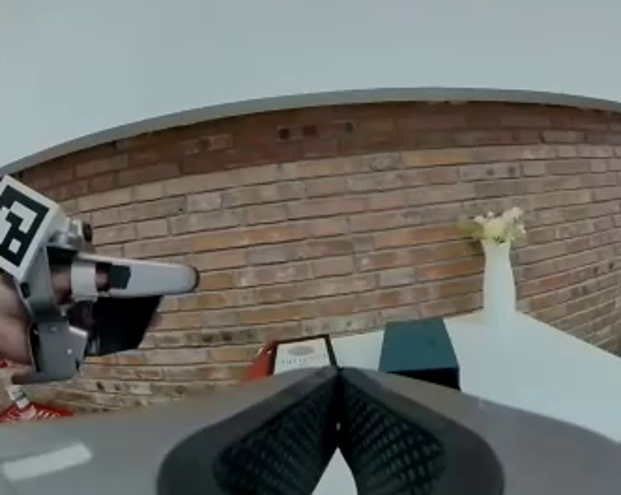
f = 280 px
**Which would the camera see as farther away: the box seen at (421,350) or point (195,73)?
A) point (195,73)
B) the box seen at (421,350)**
A

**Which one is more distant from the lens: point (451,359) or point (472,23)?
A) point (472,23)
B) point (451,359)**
A

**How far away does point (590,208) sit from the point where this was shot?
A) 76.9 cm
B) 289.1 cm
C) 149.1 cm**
A

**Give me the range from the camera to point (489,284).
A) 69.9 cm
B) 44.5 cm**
A

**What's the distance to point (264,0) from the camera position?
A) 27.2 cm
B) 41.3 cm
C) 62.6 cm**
C

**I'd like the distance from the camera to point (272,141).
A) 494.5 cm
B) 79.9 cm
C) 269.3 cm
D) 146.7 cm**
B

